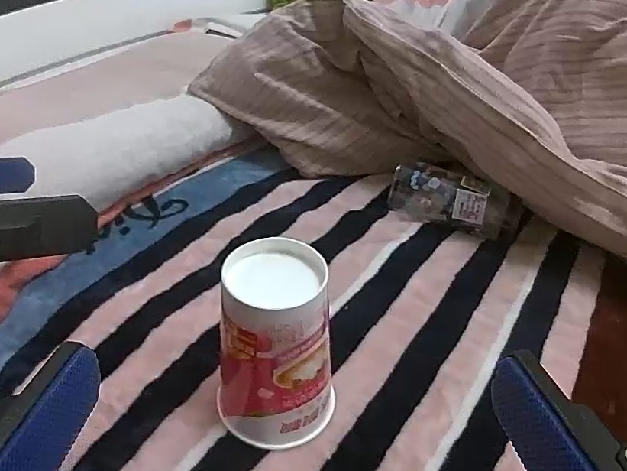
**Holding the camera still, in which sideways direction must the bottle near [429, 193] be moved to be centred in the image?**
left

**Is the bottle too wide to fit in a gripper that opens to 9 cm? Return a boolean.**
false

